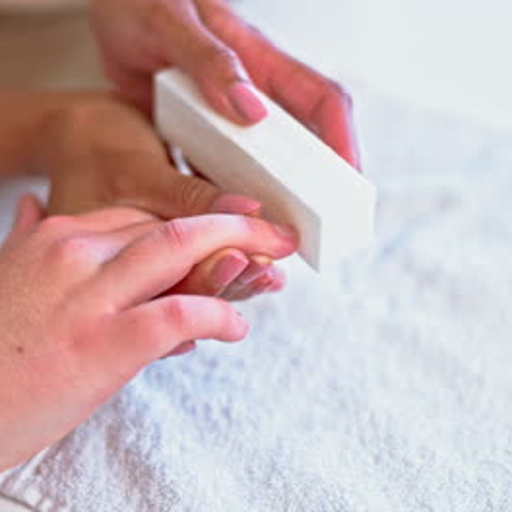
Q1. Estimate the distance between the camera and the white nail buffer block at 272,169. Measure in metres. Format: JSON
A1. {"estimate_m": 0.524}

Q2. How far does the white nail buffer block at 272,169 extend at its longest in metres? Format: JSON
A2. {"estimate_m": 0.090}

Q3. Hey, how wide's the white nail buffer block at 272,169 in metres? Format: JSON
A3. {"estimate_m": 0.030}

